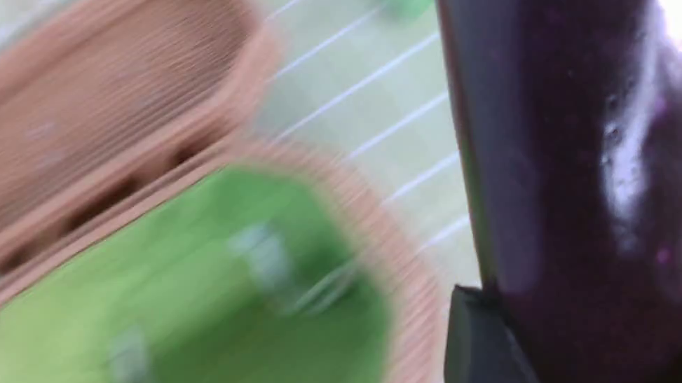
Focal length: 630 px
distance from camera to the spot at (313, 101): 45 centimetres
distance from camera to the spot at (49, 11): 50 centimetres
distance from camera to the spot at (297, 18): 46 centimetres
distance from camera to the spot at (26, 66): 45 centimetres
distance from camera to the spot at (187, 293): 39 centimetres
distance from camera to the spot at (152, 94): 42 centimetres
